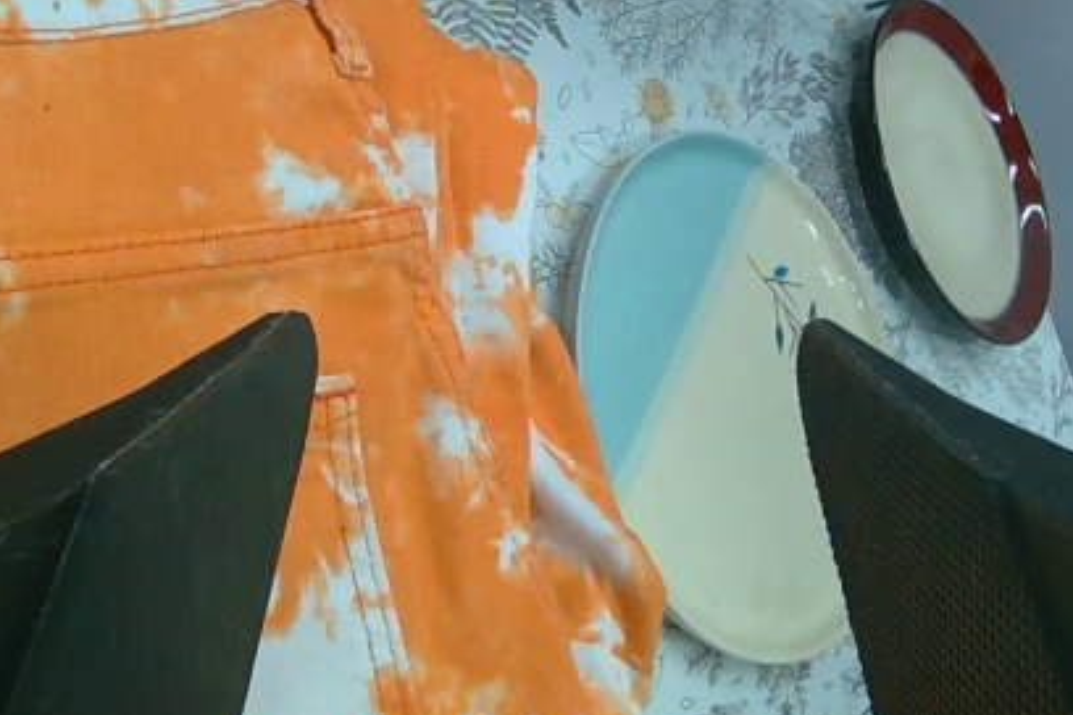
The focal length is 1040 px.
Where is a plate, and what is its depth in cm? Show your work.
Pixel: (716, 253)
Endpoints: (670, 141), (822, 649)
Size in pixels = √((822 − 670)² + (649 − 141)²) = 530 px
True size ≈ 20.8 cm
Depth = focal length × true size / size in pixels = 1040 × 20.8 / 530 = 40.8 cm
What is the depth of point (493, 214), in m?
0.315
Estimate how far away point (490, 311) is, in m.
0.310
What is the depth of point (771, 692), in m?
0.388
